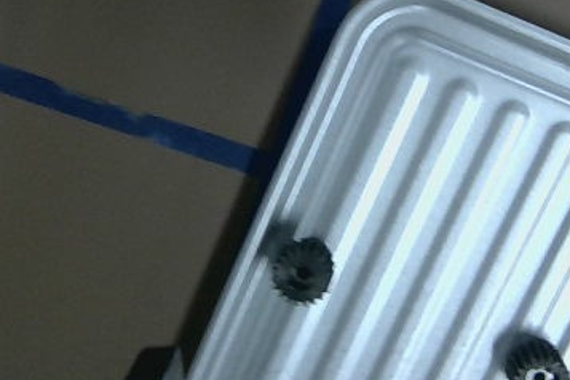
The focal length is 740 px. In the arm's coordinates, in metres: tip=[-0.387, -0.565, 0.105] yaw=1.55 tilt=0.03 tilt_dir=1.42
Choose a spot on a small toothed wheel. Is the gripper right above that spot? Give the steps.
Small toothed wheel: pixel (304, 265)
Where the gripper would land: (373, 219)
Offset right in the image: about -0.026 m
Offset up in the image: about -0.014 m
Image right, in the arm's axes = (cos(yaw), sin(yaw)) = (cos(1.55), sin(1.55)) = (0.021, 1.000)
Image up, in the arm's axes = (-sin(yaw), cos(yaw)) = (-1.000, 0.021)
Move = offset right * image right + offset up * image up = -0.026 * (0.021, 1.000) + (-0.014) * (-1.000, 0.021) = (0.013, -0.026) m
New position = tip + move = (-0.387, -0.565) + (0.013, -0.026) = (-0.374, -0.591) m
Distance to move = sqrt(0.013^2 + (-0.026)^2) = 0.029 m
Lined up (within 0.02 m)? 0.029 >= 0.02, so no
